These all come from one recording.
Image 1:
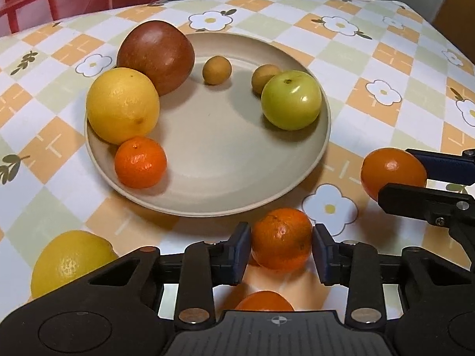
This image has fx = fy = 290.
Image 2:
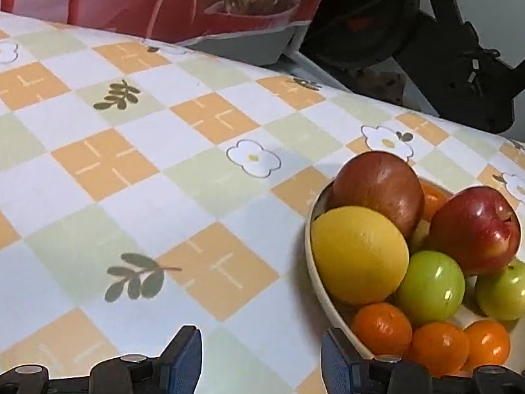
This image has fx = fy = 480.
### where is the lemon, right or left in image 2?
right

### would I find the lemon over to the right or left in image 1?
left

